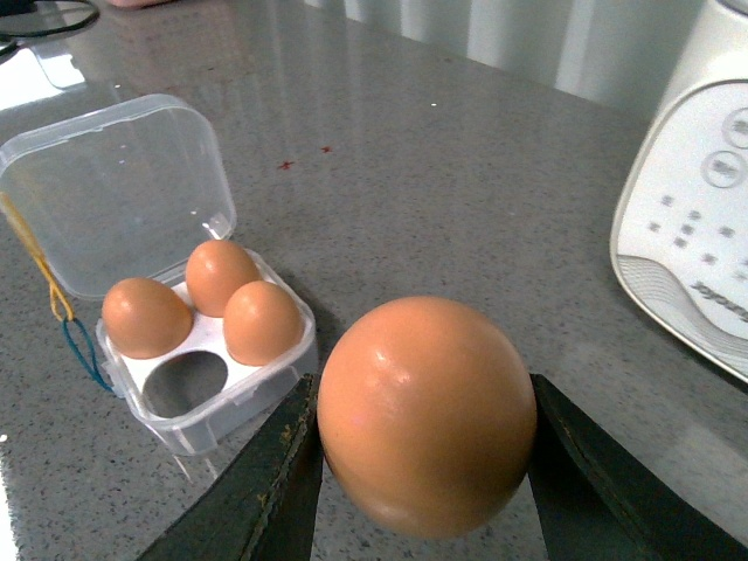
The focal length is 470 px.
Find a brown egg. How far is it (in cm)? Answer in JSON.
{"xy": [427, 415], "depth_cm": 7.2}
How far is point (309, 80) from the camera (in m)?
0.617
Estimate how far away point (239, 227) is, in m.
0.388
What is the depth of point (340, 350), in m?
0.084
